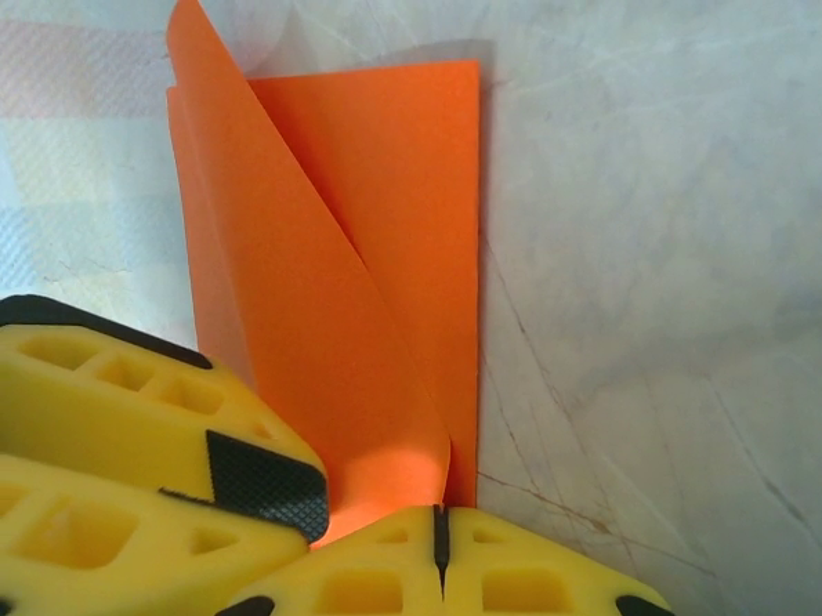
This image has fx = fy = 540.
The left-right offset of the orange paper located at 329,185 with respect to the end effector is 0.019 m to the left.
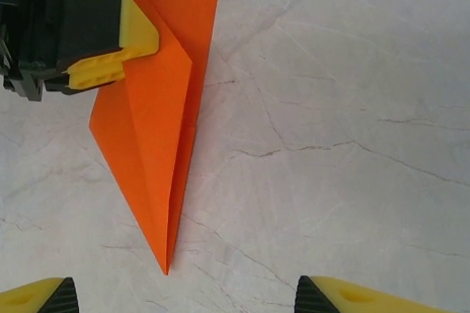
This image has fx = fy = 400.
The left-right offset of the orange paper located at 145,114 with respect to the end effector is 0.025 m to the left.
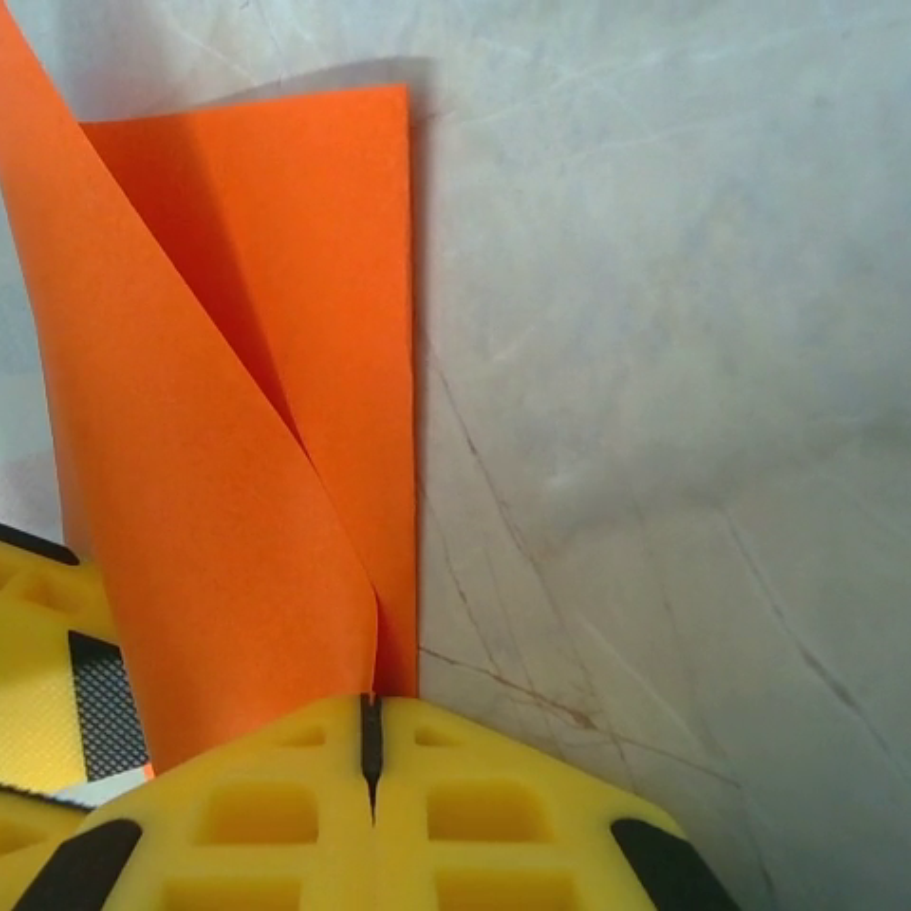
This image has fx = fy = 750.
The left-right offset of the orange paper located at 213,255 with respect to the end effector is 0.020 m to the left.
